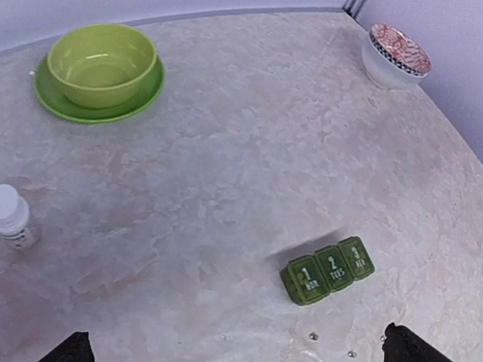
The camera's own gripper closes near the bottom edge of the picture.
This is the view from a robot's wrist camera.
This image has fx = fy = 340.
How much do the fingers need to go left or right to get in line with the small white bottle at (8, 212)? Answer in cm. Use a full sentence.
The lateral move that lines the hand up with the small white bottle at (8, 212) is 16.1 centimetres to the left.
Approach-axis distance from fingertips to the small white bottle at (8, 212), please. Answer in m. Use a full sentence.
Looking down the gripper's axis, the fingertips are behind the small white bottle at (8, 212) by 0.114 metres.
